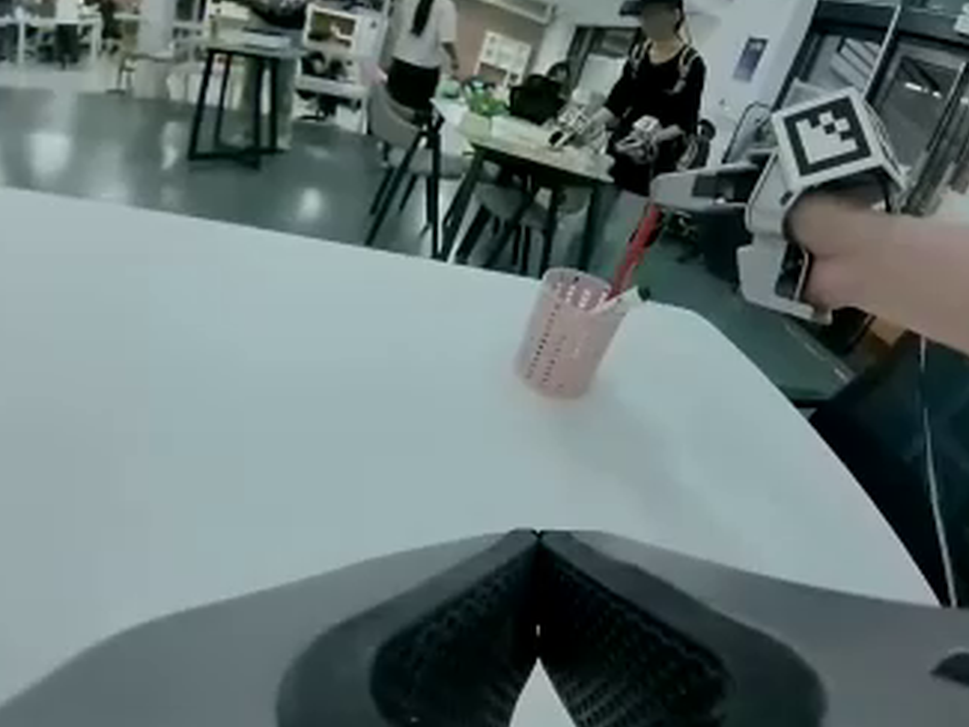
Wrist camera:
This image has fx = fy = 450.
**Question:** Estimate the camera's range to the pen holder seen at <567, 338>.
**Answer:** 404 millimetres

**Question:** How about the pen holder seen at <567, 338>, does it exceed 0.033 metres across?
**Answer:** yes

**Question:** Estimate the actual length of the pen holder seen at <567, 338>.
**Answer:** 125 millimetres

